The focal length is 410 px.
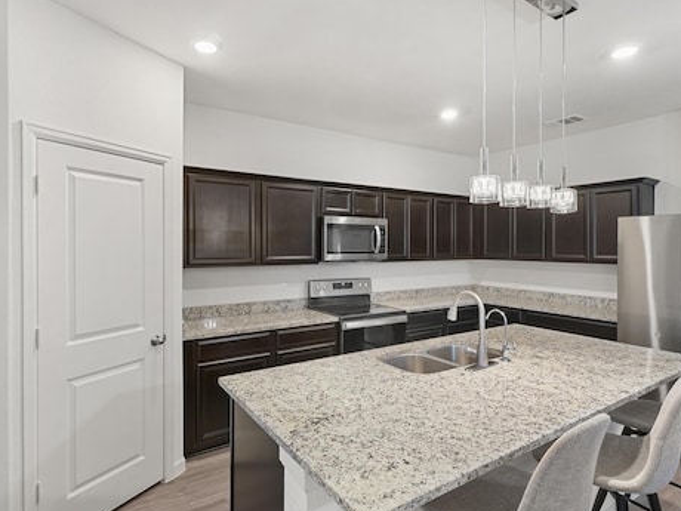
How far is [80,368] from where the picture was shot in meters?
2.15

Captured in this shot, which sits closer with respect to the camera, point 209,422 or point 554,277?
point 209,422

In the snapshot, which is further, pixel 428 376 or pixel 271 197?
pixel 271 197

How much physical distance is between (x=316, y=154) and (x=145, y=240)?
2.19 meters

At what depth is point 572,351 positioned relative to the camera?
2299 mm

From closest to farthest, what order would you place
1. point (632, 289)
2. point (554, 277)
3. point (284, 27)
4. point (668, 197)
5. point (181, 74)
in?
point (284, 27), point (181, 74), point (632, 289), point (668, 197), point (554, 277)

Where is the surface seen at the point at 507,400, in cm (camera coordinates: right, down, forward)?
(64, 55, 158)

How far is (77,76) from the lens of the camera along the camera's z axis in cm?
211

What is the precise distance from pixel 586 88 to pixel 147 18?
306cm

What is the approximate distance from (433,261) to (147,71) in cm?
368

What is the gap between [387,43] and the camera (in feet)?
7.99

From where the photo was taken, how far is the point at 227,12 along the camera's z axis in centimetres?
211

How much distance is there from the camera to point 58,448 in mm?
2069

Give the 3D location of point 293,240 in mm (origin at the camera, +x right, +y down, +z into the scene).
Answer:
(-419, -134, 3669)

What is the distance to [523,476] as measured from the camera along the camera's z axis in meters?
1.48

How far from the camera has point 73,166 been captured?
2.09 m

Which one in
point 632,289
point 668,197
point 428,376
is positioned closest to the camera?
point 428,376

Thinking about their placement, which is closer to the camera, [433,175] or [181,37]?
[181,37]

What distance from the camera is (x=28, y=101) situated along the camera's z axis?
75.6 inches

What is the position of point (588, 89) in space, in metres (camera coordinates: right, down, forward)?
(1.90, -1.27, 3.17)

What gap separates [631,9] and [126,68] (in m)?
2.71

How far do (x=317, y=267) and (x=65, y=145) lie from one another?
98.2 inches

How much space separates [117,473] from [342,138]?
3.49 m
